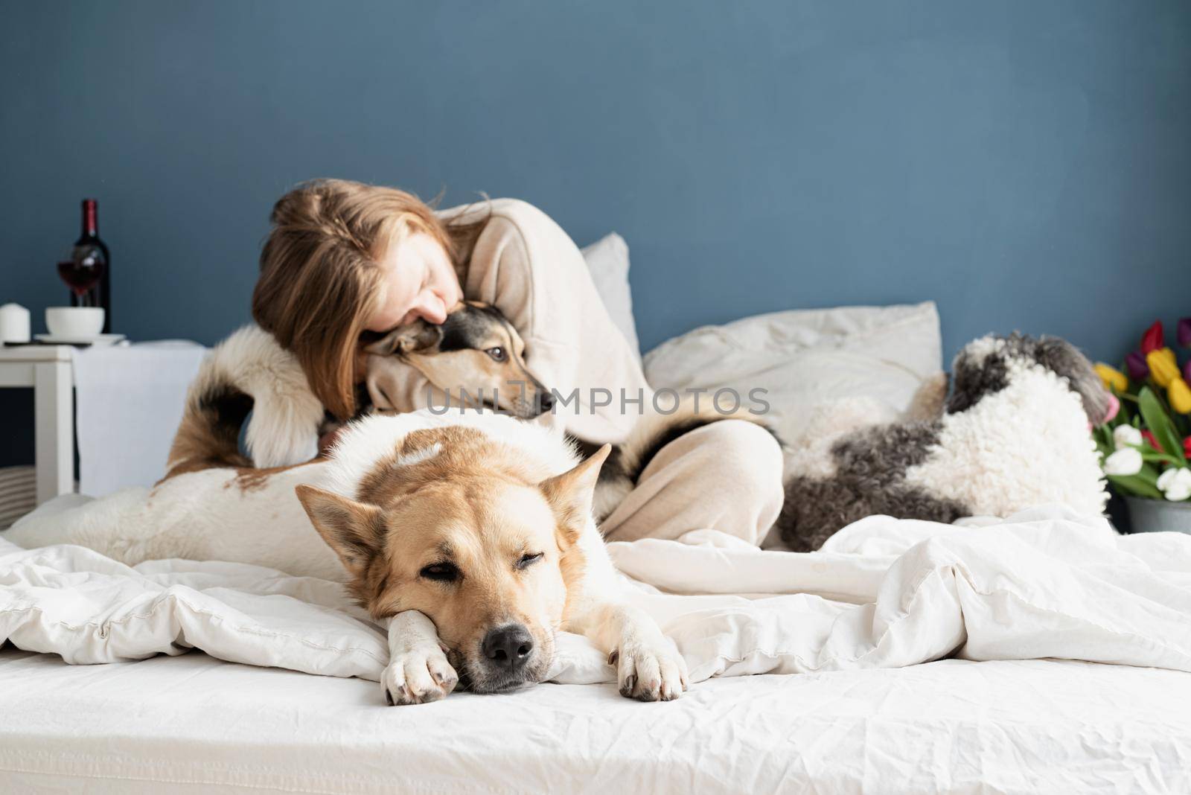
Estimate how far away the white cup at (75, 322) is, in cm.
268.0
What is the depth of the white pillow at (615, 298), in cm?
278.7
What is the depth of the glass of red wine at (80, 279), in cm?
284.0
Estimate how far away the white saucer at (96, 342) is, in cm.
268.8
